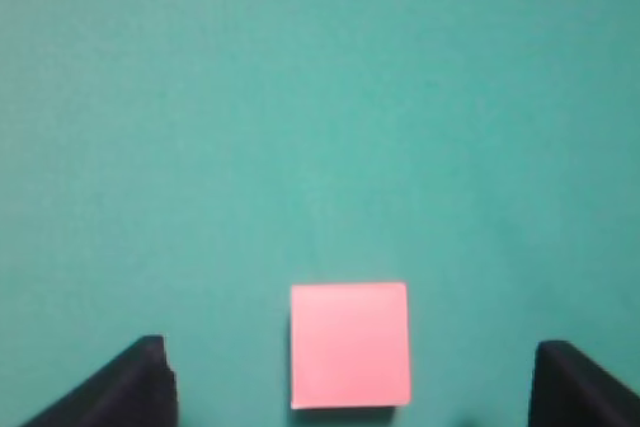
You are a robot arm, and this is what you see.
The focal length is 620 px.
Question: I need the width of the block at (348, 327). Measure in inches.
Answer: 1.2 inches

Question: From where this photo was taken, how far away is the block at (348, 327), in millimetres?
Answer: 158 millimetres

